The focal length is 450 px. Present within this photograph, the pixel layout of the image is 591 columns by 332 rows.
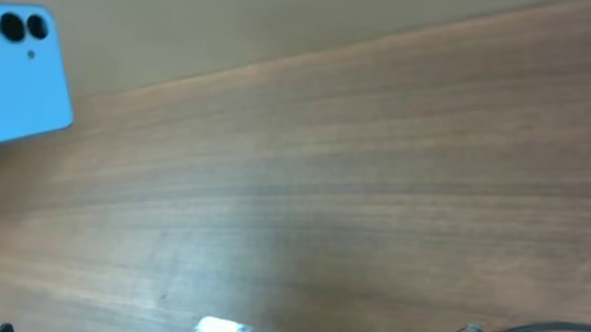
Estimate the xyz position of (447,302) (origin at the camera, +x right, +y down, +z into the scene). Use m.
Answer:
(0.109, 0.100, 0.340)

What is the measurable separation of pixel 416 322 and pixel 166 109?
50.1cm

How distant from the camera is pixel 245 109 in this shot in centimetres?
60.1

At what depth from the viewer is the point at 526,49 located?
469 millimetres

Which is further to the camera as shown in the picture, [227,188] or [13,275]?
[13,275]

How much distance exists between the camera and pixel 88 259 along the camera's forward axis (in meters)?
0.536

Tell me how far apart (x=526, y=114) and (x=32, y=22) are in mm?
391

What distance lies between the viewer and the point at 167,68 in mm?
719

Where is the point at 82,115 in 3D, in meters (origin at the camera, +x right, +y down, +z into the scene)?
(-0.401, -0.095, 0.811)

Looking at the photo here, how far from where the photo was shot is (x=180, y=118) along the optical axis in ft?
2.147

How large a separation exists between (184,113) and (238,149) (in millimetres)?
152

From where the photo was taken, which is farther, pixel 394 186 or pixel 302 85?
pixel 302 85

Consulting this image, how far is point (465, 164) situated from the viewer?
0.412 meters

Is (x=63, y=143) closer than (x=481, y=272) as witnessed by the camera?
No

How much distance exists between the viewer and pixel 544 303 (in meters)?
0.317

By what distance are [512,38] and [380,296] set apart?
0.301 metres

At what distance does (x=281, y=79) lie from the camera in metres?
0.608

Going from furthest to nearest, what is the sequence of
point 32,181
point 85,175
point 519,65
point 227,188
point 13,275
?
point 32,181, point 85,175, point 13,275, point 227,188, point 519,65

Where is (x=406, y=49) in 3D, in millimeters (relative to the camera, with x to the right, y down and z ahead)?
(124, -133, 541)

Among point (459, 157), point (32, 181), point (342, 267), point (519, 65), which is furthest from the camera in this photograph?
point (32, 181)

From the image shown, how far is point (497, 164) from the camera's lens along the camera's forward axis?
40.0cm

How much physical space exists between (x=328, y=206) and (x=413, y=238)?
0.291 feet

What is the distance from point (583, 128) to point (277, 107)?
0.314 meters
